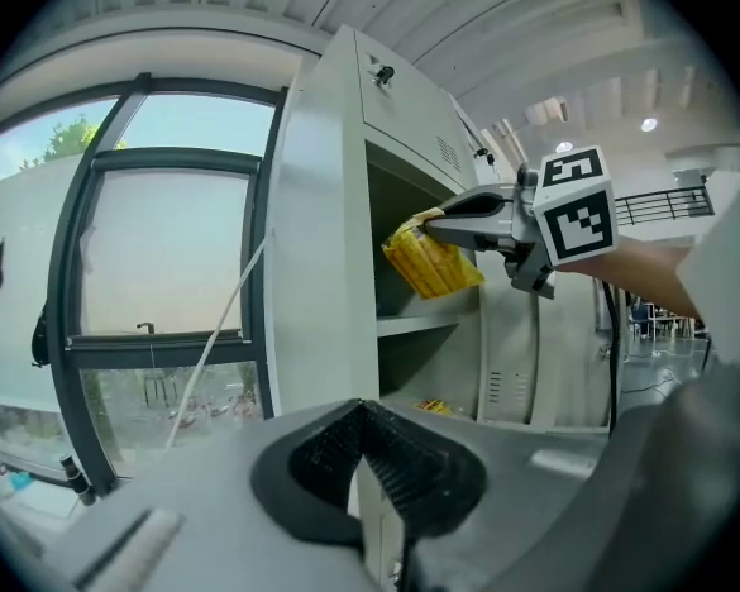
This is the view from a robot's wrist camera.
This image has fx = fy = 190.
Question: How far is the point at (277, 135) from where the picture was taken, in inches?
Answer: Maybe 29.1 inches.

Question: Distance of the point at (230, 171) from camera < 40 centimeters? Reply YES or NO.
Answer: NO

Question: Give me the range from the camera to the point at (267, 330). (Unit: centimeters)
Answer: That's 64.7 centimeters.

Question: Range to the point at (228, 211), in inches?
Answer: Approximately 26.7 inches.

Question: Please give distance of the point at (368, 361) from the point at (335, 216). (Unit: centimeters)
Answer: 13.4 centimeters or so.

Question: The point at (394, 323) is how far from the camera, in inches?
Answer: Close to 9.9 inches.

